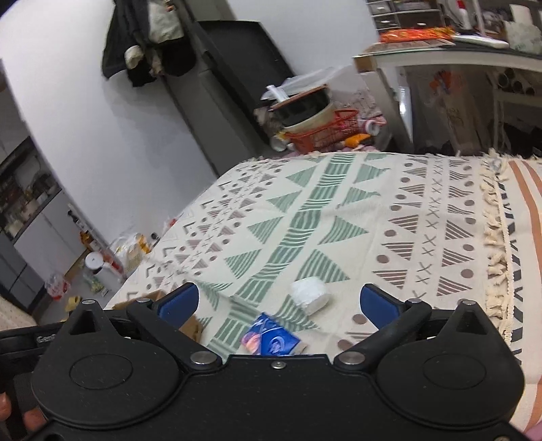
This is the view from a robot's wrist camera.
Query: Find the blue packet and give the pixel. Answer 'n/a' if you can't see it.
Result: (271, 339)
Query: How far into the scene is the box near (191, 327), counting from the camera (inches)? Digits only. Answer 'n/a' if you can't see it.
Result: 13.1
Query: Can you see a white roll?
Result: Yes
